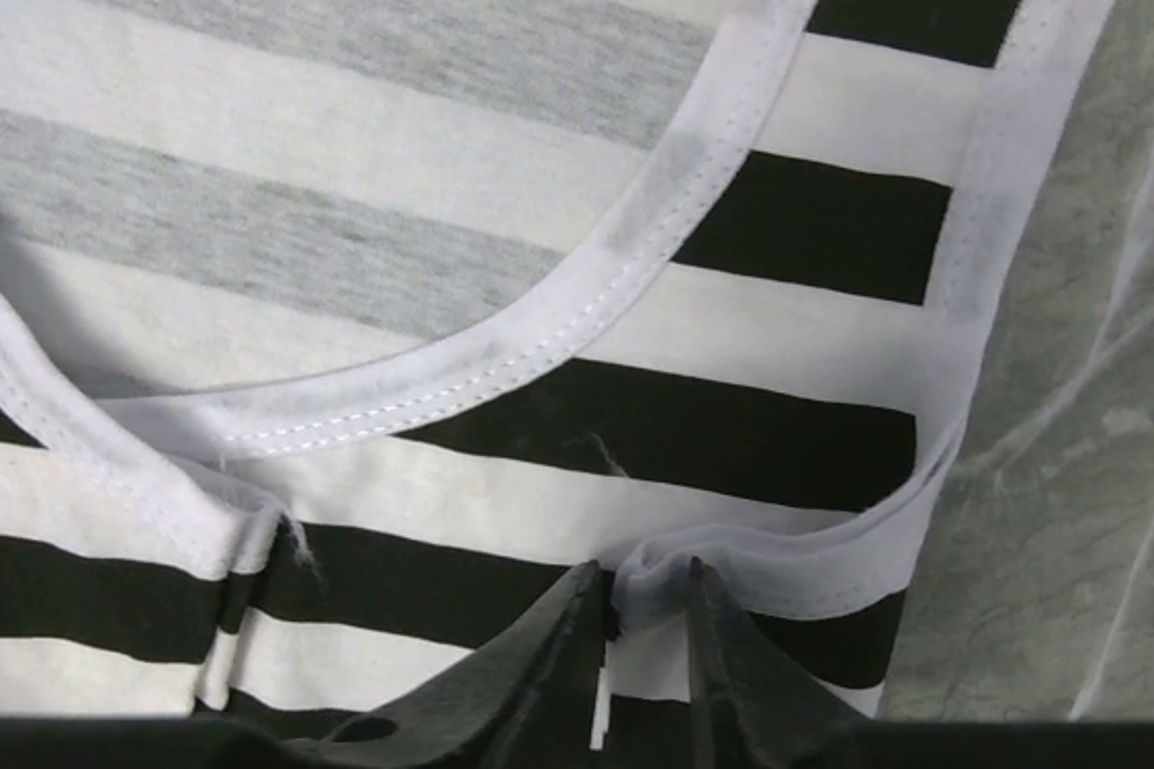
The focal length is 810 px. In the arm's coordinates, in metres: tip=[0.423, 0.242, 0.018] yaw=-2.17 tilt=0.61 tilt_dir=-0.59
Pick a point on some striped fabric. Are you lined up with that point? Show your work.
Striped fabric: pixel (242, 203)
Going straight down, the gripper lands at: (642, 586)
Gap right in the image ≈ -0.066 m
Gap up in the image ≈ 0.068 m
Image right, in the arm's axes = (cos(yaw), sin(yaw)) = (cos(-2.17), sin(-2.17)) = (-0.564, -0.826)
Image up, in the arm's axes = (-sin(yaw), cos(yaw)) = (0.826, -0.564)
Move = gap right × image right + gap up × image up = -0.066 × (-0.564, -0.826) + 0.068 × (0.826, -0.564) = (0.093, 0.016) m
Goal = tip + move = (0.423, 0.242) + (0.093, 0.016) = (0.516, 0.258) m
Distance to move = √(0.093² + 0.016²) = 0.094 m
Lined up (within 0.02 m)? 0.094 ≥ 0.02, so no
